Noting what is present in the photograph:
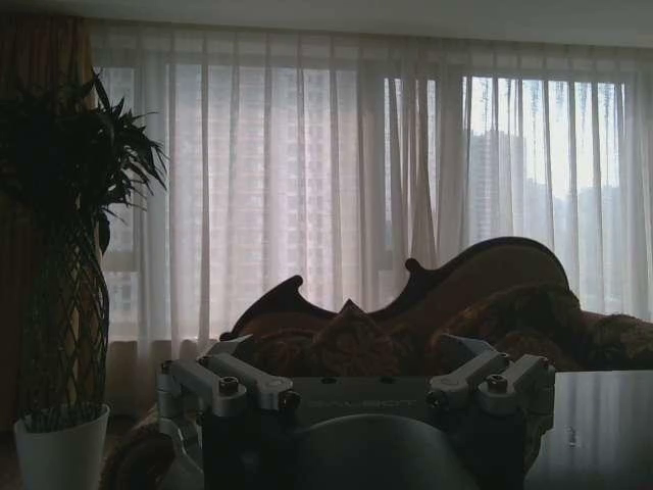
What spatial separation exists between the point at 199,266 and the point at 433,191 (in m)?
1.496

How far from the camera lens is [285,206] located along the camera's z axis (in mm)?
2401

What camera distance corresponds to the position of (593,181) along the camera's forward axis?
8.459 ft

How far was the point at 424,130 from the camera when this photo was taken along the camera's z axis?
8.188 feet

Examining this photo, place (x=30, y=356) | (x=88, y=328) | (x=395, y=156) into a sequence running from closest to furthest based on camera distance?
(x=30, y=356)
(x=88, y=328)
(x=395, y=156)

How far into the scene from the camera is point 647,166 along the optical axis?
8.604 feet

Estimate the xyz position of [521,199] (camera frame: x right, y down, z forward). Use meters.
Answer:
(1.257, -0.317, 2.555)

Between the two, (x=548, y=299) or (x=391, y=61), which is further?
(x=391, y=61)

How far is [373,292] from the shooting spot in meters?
2.452

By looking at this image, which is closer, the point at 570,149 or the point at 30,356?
the point at 30,356

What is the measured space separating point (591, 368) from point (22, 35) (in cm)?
311.4

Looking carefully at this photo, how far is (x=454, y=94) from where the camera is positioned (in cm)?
253.1

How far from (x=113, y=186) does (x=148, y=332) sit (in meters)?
0.956

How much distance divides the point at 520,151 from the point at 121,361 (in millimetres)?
2766

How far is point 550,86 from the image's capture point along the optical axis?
8.450 ft

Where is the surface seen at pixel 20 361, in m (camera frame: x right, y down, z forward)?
(-1.589, 0.589, 2.072)

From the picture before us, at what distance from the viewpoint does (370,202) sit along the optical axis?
245.2 centimetres

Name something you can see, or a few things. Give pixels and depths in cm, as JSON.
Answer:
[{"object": "plant pot", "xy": [59, 449], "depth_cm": 147.1}, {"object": "curtains", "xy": [357, 163], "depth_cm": 244.3}]
